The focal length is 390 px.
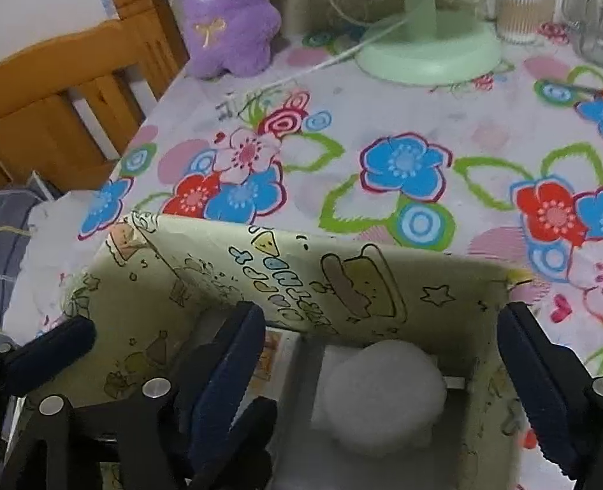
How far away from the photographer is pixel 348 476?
0.177 m

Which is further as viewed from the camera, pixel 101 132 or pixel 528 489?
pixel 101 132

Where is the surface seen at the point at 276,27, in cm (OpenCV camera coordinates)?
(-4.0, -26.1, 42.8)

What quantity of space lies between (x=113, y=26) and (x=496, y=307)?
0.622 metres

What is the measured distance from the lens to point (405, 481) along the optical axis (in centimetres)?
16.8

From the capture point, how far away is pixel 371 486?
0.561 feet

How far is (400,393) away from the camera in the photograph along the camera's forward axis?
0.150 metres

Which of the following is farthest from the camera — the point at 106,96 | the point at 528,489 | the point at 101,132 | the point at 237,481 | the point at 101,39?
the point at 101,132

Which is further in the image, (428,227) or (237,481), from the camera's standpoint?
(428,227)

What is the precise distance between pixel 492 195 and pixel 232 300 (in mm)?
195

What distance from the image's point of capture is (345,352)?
187 millimetres

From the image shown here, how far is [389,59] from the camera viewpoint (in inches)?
14.85

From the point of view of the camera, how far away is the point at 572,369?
6.9cm

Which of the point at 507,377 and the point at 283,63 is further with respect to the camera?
the point at 283,63

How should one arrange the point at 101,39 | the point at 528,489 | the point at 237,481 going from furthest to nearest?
the point at 101,39
the point at 528,489
the point at 237,481

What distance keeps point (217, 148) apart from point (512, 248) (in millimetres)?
285

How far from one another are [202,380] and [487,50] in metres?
0.428

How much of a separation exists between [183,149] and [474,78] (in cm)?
31.5

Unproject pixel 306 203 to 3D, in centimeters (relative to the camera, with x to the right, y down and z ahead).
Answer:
(0.4, -3.2, 30.3)

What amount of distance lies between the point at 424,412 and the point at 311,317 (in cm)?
7.6

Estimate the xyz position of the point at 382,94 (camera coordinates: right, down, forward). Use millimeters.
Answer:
(78, -151, 369)

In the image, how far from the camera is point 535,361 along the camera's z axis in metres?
0.075

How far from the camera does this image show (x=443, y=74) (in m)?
0.353
